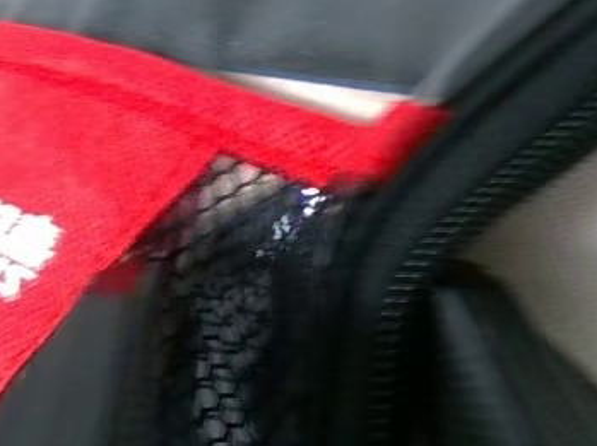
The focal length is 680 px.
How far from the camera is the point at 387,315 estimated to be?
0.078 m

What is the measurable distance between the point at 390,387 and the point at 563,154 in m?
0.031

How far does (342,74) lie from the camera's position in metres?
0.096

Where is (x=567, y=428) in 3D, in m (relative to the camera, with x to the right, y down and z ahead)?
(0.024, 0.019, 0.066)

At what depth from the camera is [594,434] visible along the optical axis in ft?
0.217

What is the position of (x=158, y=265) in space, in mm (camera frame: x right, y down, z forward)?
(-20, 6, 92)

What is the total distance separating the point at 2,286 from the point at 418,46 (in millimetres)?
73

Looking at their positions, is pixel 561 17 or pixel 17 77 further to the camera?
pixel 17 77

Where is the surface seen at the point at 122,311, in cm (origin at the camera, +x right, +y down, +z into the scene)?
(-2.0, 1.0, 7.4)

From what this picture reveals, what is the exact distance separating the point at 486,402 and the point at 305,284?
2.6cm

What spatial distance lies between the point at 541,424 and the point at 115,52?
0.080 m

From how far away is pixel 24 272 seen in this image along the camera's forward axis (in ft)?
0.340

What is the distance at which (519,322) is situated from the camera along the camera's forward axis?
74 millimetres

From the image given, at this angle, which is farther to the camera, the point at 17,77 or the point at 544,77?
the point at 17,77

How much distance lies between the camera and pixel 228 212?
0.300 feet

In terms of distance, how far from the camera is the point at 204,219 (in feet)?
0.304

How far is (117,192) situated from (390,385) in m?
0.049

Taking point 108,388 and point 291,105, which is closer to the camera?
point 108,388

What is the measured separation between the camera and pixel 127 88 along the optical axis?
10.2 cm

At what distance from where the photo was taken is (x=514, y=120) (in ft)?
0.246

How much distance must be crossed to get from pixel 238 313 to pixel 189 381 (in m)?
0.012
